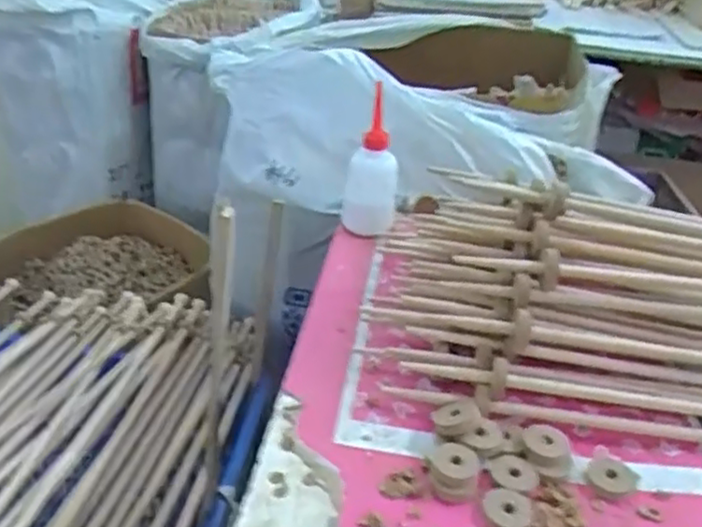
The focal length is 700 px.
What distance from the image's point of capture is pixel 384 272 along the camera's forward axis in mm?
751

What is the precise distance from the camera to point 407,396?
1.927 ft

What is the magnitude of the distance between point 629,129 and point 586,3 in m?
0.384

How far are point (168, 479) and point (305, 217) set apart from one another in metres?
0.349

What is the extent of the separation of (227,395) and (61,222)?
66.9 cm

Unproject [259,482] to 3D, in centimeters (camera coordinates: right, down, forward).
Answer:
(-6.6, 15.7, 50.1)

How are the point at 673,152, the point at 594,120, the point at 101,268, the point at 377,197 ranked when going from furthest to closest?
1. the point at 673,152
2. the point at 101,268
3. the point at 594,120
4. the point at 377,197

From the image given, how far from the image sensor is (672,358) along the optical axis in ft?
1.935

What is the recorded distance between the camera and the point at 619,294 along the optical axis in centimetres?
59.4

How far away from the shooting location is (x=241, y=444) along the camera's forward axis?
2.830 feet

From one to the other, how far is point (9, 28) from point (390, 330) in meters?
1.339

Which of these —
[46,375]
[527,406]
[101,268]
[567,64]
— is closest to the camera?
[527,406]

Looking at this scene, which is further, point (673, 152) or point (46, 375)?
point (673, 152)

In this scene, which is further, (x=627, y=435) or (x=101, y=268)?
(x=101, y=268)

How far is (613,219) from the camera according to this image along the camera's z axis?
61.7 centimetres

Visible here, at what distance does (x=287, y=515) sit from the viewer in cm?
47.9

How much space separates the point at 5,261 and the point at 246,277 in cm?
70.9

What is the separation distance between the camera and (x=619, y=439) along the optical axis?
1.859 feet

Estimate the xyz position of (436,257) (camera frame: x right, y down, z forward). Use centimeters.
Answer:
(8.6, -0.6, 70.0)

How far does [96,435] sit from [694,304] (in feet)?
2.218

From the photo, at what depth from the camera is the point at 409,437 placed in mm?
554

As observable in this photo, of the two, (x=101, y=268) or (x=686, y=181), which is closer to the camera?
(x=101, y=268)

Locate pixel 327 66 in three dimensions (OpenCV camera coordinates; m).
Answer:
(-0.028, -0.236, 0.839)
